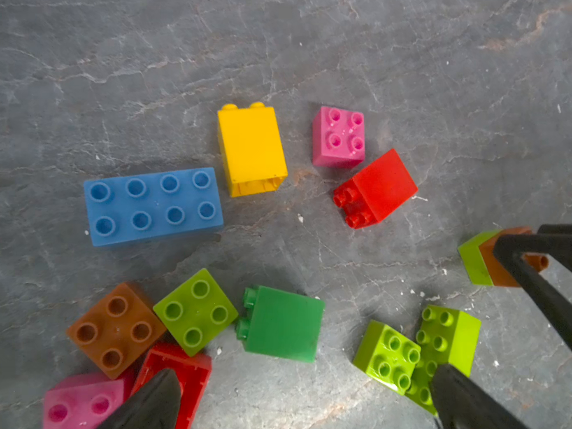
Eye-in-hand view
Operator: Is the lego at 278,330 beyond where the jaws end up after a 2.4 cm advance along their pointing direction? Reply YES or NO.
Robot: YES.
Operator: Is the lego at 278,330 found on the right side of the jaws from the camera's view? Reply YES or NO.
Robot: NO.
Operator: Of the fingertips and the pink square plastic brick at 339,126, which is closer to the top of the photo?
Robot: The pink square plastic brick at 339,126.
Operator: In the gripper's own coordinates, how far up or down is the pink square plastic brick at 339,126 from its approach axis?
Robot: Up by 6.1 cm.
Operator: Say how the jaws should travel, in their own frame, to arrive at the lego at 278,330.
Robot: Left by 1.3 cm / down by 2.3 cm / forward by 4.6 cm.
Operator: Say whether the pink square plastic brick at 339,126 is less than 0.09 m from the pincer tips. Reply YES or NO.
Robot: NO.
